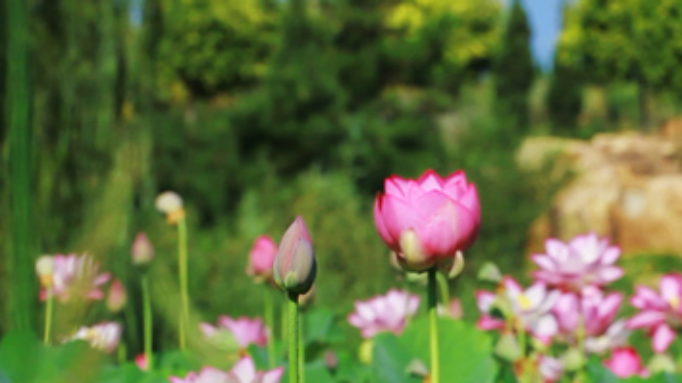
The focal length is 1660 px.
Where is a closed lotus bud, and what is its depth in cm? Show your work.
Pixel: (295, 260)
Endpoints: (293, 297), (297, 218)
Apparent span = √((297 - 293)² + (297 - 218)²) = 79 px
Real span ≈ 7.9 cm
Depth = focal length · real span / apparent span = 1660 · 7.9 / 79 = 166.0 cm
